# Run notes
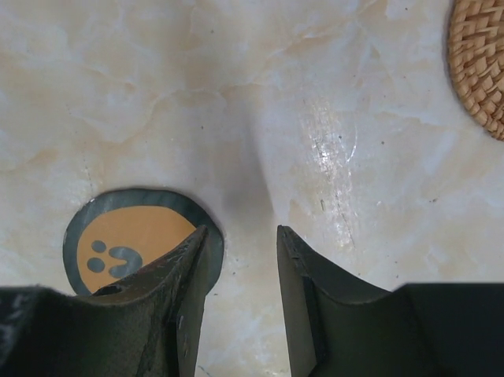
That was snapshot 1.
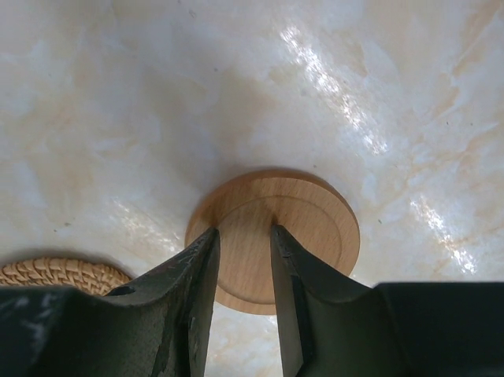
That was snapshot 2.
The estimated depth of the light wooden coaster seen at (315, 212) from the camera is 150 millimeters.
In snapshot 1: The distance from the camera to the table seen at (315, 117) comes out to 150 millimeters.
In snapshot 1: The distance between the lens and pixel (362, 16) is 137 millimeters.
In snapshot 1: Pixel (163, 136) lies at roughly 152 millimeters from the camera.
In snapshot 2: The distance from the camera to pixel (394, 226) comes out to 163 millimeters.
